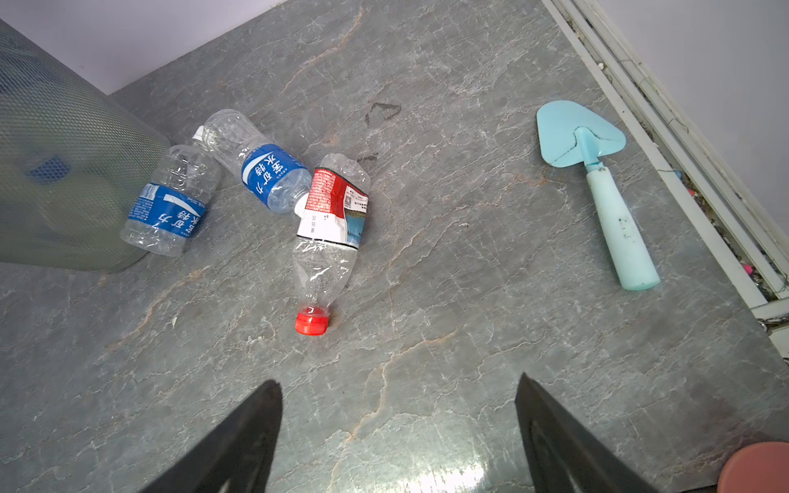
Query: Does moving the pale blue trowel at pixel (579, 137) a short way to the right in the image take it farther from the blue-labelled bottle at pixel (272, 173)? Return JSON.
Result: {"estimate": "yes"}
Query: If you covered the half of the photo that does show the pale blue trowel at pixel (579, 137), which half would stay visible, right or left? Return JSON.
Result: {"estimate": "left"}
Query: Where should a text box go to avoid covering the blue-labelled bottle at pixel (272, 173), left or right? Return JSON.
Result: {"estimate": "right"}
